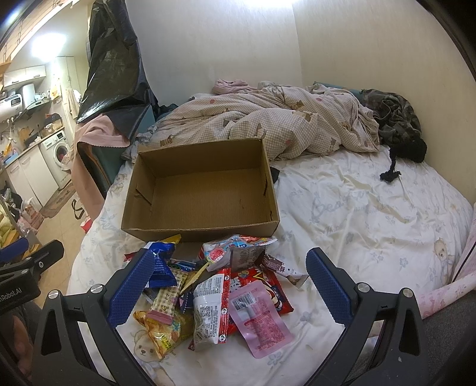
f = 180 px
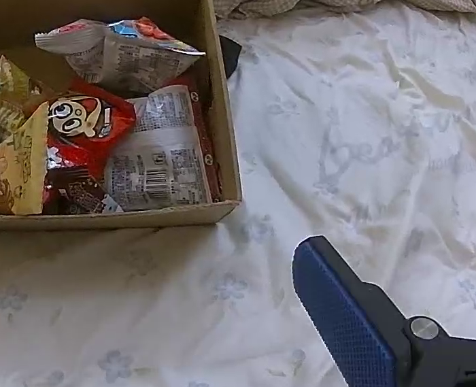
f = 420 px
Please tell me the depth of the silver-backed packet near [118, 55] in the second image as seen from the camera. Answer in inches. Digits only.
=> 10.7
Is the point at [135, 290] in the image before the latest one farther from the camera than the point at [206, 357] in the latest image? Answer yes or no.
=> No.
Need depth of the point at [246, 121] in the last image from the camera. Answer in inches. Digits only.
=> 15.5
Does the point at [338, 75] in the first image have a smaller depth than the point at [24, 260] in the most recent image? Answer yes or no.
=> No.
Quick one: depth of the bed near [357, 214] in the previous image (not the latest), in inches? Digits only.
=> 12.1
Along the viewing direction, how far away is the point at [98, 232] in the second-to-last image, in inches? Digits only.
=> 15.9
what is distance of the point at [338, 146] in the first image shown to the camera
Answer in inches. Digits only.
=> 22.9
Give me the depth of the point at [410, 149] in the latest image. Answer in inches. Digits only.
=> 14.3
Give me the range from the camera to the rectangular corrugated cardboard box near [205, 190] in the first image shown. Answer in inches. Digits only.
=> 16.7
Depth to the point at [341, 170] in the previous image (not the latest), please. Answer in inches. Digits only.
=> 18.5
